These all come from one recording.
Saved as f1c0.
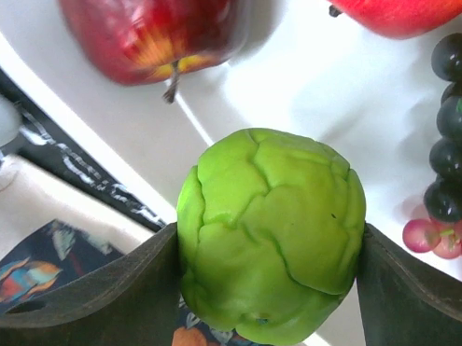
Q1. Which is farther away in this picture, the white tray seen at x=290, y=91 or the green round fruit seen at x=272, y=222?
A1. the white tray

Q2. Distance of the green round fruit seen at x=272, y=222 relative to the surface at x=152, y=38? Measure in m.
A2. 0.076 m

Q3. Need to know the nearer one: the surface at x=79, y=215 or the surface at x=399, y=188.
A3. the surface at x=399, y=188

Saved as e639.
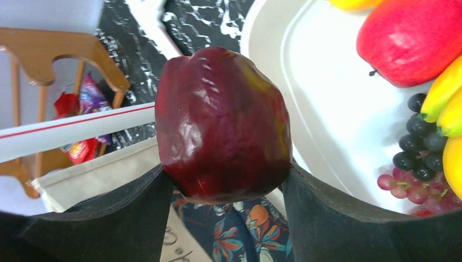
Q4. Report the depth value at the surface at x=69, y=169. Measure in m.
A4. 0.258 m

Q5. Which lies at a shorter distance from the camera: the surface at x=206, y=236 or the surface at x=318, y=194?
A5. the surface at x=318, y=194

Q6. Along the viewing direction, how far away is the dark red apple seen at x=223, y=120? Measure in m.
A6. 0.099 m

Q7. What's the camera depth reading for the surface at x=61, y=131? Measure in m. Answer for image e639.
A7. 0.218 m

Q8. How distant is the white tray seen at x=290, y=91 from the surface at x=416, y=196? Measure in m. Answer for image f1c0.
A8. 0.086 m

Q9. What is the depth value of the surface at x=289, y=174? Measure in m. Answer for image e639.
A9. 0.117 m

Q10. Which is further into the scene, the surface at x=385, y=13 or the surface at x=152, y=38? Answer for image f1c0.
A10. the surface at x=152, y=38

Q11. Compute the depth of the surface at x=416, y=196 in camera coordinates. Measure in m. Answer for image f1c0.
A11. 0.205 m

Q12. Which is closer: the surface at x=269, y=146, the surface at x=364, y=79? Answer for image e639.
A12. the surface at x=269, y=146

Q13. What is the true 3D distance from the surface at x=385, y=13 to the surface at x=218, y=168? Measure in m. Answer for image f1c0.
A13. 0.066 m

